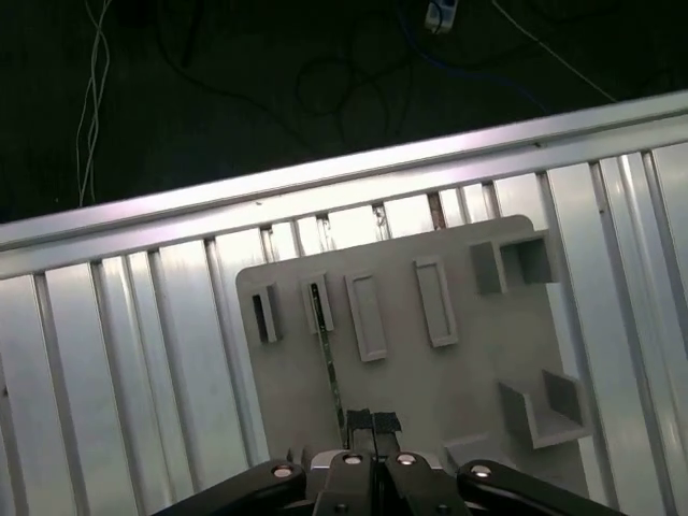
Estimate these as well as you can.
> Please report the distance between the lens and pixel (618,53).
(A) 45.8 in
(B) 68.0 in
A
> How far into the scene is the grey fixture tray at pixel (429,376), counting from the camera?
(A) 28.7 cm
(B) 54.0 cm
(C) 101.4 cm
A
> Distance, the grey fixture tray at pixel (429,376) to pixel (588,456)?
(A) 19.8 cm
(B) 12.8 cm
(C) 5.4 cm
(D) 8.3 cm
B
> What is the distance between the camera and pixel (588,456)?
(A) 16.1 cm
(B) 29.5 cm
B
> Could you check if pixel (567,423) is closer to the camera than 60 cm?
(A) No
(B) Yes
B
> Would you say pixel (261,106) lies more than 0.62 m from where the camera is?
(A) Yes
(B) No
A
